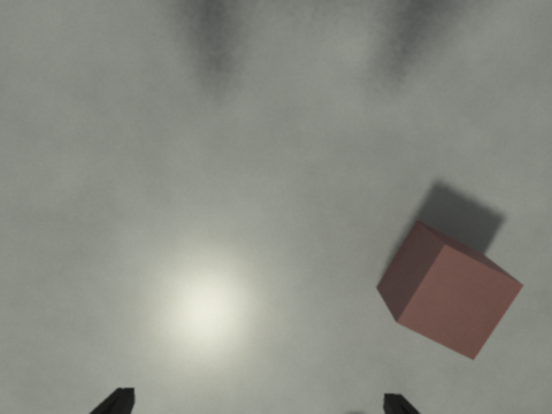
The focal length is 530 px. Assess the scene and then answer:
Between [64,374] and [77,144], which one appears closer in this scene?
[77,144]

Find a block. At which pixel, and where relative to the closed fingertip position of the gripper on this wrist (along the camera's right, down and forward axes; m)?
(446, 290), offset (0.076, -0.012, 0.095)

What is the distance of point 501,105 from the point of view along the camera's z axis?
246mm

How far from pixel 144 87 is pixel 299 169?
0.081 metres

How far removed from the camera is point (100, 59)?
23.5 cm

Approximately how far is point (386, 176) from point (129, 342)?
6.06 inches

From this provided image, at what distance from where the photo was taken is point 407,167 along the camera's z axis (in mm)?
252

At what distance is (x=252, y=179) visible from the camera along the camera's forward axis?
25.0 cm

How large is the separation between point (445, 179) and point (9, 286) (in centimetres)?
22.0

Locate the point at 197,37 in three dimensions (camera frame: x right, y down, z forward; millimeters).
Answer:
(-35, -76, 234)

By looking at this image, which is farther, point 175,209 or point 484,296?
point 175,209

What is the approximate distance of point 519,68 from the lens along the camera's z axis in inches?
9.56

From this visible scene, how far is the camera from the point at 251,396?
27.7cm

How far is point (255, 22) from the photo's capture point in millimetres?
234

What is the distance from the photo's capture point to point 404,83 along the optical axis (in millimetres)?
242

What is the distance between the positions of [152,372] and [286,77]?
0.537ft

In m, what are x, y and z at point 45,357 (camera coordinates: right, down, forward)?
(-0.119, 0.077, 0.268)
